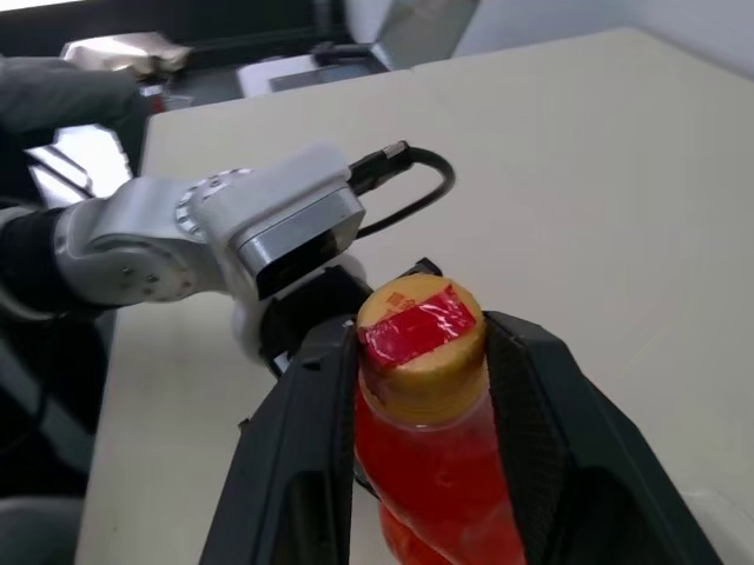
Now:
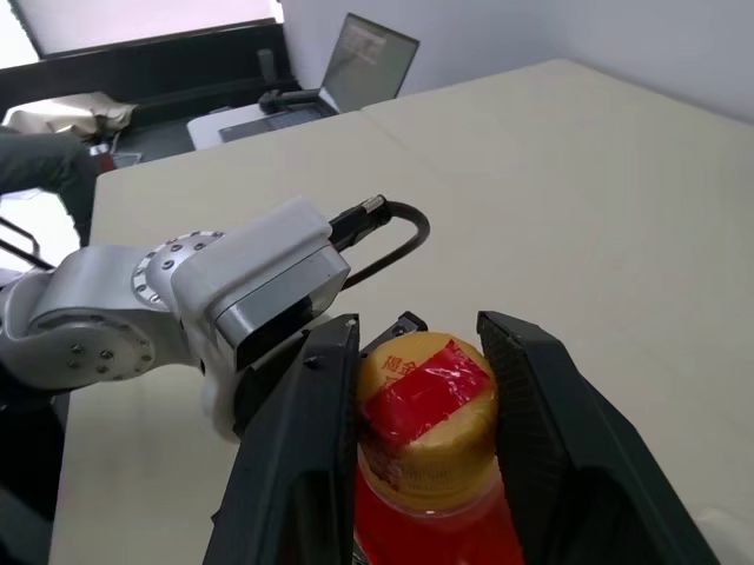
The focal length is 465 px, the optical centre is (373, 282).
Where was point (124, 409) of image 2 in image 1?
[165, 330]
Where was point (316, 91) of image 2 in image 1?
[368, 45]
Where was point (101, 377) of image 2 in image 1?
[147, 298]
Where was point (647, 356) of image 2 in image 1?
[662, 334]
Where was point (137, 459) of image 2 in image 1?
[174, 374]
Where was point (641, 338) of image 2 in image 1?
[660, 317]
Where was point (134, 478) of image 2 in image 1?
[171, 390]
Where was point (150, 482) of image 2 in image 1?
[184, 394]
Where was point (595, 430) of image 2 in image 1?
on the gripper
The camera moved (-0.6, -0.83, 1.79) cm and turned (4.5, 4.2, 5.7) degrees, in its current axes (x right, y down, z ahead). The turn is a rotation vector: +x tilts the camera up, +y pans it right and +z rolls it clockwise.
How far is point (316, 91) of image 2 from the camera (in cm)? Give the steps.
Same point in image 1: (368, 45)
Lens distortion: small
Corrected for the turn = (368, 45) rotated by (-4.5, -4.2, -5.7) degrees = (314, 91)
Parallax in x = 314 - 316 = -2 px, too small to triangulate
Estimated depth: about 111.0 cm
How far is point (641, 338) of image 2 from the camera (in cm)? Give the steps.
Same point in image 1: (660, 317)
Lens distortion: small
Corrected for the turn = (660, 317) rotated by (-4.5, -4.2, -5.7) degrees = (620, 326)
Parallax in x = 620 - 641 = -21 px
Pixels from centre = 620 - 373 = 247 px
Depth = (focal length * move right - pixels from centre * move ahead) / parallax = (465 * (-0.6) - 247 * 1.79) / (-21) = (-279 - 442.13) / (-21) = -721.13 / (-21) = 34.3 cm
